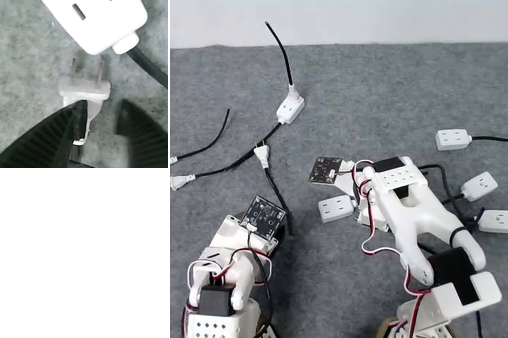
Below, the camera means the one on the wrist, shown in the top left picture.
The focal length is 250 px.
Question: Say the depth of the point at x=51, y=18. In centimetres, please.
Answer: 10.5 centimetres

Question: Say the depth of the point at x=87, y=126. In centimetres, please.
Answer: 12.9 centimetres

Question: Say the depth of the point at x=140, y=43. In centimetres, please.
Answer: 10.7 centimetres

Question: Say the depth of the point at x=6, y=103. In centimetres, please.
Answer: 12.8 centimetres

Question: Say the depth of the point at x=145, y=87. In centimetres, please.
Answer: 11.7 centimetres

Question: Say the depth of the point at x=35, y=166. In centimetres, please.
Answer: 9.1 centimetres

